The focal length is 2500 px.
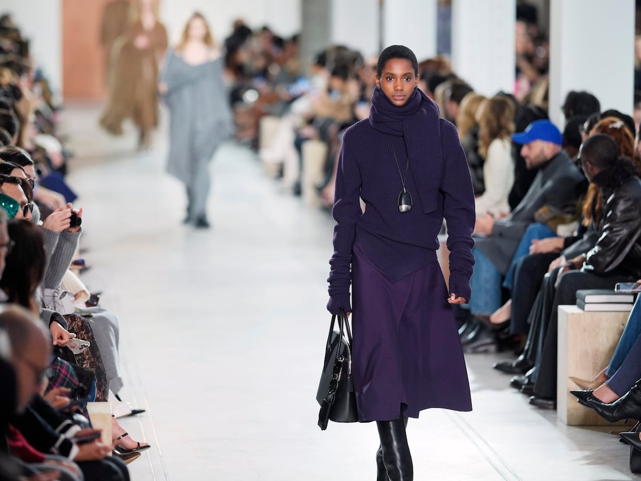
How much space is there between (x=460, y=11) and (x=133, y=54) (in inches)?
557

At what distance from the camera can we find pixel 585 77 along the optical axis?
1343cm

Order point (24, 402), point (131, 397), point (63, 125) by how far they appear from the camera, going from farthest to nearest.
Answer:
point (63, 125) > point (131, 397) > point (24, 402)

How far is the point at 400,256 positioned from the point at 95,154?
76.9 ft

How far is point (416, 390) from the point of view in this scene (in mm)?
7128

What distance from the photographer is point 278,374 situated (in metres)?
10.8

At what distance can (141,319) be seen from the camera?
13116mm

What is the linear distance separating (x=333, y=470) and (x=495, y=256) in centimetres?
365

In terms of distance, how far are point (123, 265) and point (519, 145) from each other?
459cm

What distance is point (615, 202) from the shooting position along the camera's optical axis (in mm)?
9539

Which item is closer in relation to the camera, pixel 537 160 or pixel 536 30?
pixel 537 160

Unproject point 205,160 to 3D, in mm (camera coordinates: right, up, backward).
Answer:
(-899, 627, -19606)

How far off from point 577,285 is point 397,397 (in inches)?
109

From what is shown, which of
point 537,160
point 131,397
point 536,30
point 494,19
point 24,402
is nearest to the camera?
point 24,402

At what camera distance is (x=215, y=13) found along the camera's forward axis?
151 ft

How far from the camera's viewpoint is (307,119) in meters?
24.8

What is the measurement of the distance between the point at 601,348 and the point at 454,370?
6.85 feet

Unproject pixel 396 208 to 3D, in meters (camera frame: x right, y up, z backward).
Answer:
(0.22, 0.09, -7.08)

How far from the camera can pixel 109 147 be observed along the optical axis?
105ft

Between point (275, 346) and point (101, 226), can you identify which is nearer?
point (275, 346)

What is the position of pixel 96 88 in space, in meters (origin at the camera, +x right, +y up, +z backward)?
(-4.26, 2.88, -47.62)

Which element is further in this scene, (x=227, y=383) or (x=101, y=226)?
(x=101, y=226)

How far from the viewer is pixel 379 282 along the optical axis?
705 centimetres
